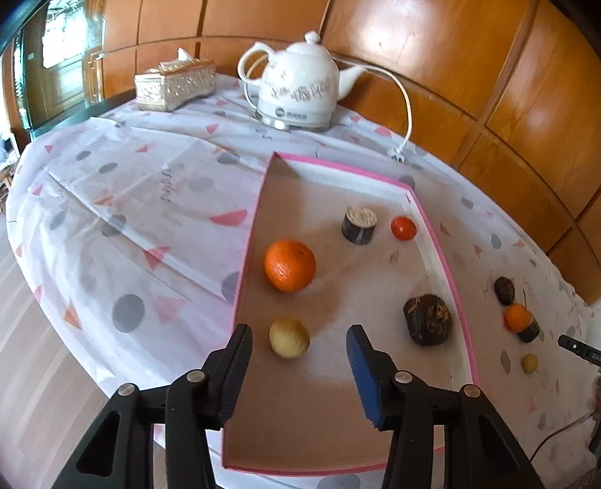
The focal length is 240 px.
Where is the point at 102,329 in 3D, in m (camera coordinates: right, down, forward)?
(-0.156, 0.063, 0.134)

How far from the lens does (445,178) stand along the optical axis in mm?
432

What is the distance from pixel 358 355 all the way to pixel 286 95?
40.7 centimetres

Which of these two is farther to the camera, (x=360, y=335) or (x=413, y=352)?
(x=413, y=352)

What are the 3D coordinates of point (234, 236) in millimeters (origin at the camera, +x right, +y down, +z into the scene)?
(-60, -8, 215)

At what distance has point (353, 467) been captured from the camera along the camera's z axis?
0.294 ft

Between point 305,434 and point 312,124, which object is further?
point 312,124

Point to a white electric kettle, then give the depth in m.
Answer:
[300,86], 0.346 m

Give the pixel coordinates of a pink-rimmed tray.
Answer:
[444, 252]

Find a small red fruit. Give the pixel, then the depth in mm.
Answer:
[403,227], 248 mm

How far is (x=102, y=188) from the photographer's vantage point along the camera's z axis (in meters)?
0.223

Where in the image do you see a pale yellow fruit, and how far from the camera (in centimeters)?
(288, 338), 13.8 centimeters

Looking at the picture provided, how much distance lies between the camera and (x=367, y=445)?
0.383 ft

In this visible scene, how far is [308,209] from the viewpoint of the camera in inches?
10.16

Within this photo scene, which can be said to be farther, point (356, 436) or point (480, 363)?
point (480, 363)

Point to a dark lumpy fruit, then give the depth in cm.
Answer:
(427, 319), 16.9 cm

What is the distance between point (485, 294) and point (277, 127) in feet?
1.422

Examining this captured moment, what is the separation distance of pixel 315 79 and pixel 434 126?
274 mm

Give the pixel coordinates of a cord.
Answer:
(410,110)

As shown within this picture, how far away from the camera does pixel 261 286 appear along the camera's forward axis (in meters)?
0.183

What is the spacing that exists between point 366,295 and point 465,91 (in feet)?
1.575

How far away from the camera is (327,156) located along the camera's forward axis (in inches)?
13.07

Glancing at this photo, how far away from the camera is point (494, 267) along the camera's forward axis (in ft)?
1.004
